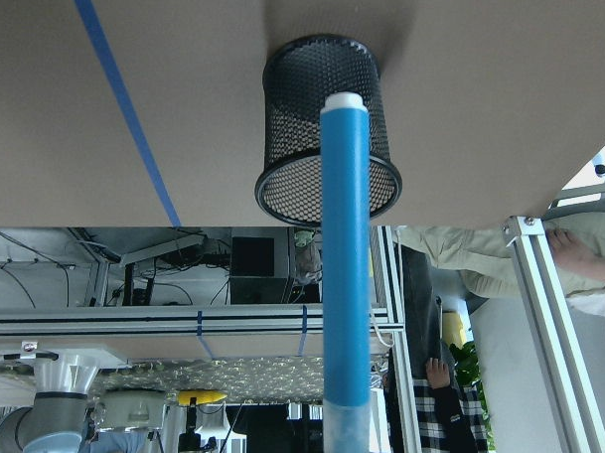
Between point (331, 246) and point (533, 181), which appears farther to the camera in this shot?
point (533, 181)

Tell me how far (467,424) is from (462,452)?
0.106 meters

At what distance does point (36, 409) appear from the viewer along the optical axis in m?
1.101

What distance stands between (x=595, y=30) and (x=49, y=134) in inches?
15.90

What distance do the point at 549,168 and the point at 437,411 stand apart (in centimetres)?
169.0

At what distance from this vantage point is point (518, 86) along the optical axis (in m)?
0.341

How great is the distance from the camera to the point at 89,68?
0.311 meters

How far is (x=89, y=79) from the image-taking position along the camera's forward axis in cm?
32.0

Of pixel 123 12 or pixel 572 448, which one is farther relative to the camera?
pixel 572 448

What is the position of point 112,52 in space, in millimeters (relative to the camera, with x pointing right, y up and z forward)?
(-123, 113, 300)

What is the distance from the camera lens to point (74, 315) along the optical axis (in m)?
1.069

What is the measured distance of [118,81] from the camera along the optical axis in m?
0.324

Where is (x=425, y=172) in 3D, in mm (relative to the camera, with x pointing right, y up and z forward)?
(117, 51, 435)

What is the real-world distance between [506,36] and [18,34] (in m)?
0.309

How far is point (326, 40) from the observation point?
0.965 feet

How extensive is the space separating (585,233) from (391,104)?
1.283m

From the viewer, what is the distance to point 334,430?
0.143m

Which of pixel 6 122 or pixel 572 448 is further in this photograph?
pixel 572 448

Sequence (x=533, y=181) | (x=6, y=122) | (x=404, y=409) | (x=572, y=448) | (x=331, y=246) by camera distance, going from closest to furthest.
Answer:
(x=331, y=246) < (x=6, y=122) < (x=572, y=448) < (x=533, y=181) < (x=404, y=409)

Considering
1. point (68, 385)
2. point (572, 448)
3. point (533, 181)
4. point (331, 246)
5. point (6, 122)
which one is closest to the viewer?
point (331, 246)

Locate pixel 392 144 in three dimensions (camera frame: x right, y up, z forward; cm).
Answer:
(7.8, 7.1, 39.7)

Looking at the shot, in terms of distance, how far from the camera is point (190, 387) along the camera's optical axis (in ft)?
5.789

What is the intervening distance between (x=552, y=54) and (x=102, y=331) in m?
1.033
